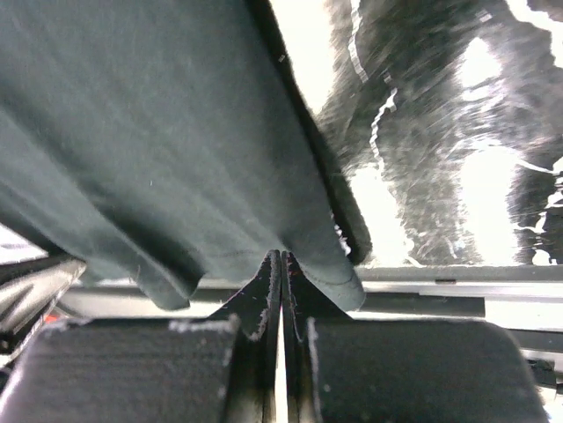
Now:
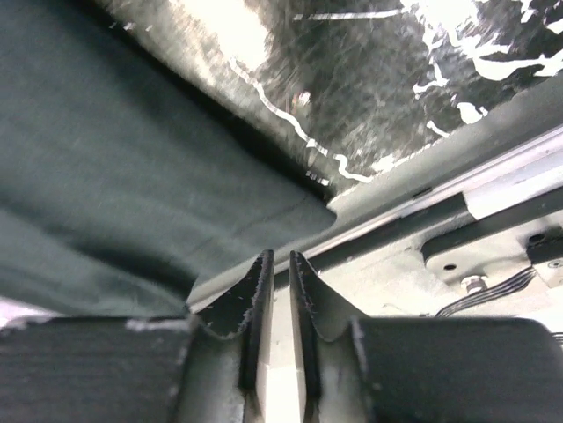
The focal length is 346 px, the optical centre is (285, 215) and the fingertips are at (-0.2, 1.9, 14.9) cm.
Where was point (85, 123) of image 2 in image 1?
[193, 123]
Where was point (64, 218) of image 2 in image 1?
[106, 179]
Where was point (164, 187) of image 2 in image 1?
[230, 198]
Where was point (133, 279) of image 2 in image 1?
[142, 253]
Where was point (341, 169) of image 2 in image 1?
[404, 250]
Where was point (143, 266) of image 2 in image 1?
[160, 248]
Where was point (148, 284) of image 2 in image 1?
[157, 265]
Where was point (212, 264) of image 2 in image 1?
[232, 272]
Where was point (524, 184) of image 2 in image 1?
[544, 319]
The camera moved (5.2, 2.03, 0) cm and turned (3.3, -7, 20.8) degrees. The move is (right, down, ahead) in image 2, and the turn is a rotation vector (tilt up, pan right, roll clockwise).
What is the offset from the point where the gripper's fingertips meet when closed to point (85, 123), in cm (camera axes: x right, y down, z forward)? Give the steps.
Match in image 1: (193, 123)
Lens distortion: small
Without the rotation = (193, 123) rotated by (-3.3, 7, -20.8) degrees = (215, 175)
Shift in x = 215 - 85 = 130 px
Pixels from centre = 215 - 285 = -70 px
Depth = (focal length * move right - pixels from centre * move ahead) / shift = (346 * 5.2 - (-70) * 0) / 130 = (1799.2 - 0) / 130 = 1799.2 / 130 = 13.8 cm
Right of the camera = (x - centre x) * depth / focal length = (85 - 285) * 13.8 / 346 = -8.0 cm
Down from the camera = (y - centre y) * depth / focal length = (123 - 215) * 13.8 / 346 = -3.7 cm
From the fingertips = (right, down, depth) - fingertips = (-8.0, -3.7, 13.8) - (-0.2, 1.9, 14.9) = (-7.8, -5.6, -1.1) cm
Between the fingers? no
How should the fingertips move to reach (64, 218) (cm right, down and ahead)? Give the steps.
Match in image 1: (106, 179)
Lens distortion: small
Without the rotation = (106, 179) rotated by (-3.3, 7, -20.8) degrees = (158, 255)
Shift in x = 158 - 64 = 94 px
Pixels from centre = 158 - 285 = -127 px
Depth = (focal length * move right - pixels from centre * move ahead) / shift = (346 * 5.2 - (-127) * 0) / 94 = (1799.2 - 0) / 94 = 1799.2 / 94 = 19.1 cm
Right of the camera = (x - centre x) * depth / focal length = (64 - 285) * 19.1 / 346 = -12.2 cm
Down from the camera = (y - centre y) * depth / focal length = (218 - 215) * 19.1 / 346 = 0.2 cm
From the fingertips = (right, down, depth) - fingertips = (-12.2, 0.2, 19.1) - (-0.2, 1.9, 14.9) = (-12.0, -1.7, 4.2) cm
Between the fingers? no
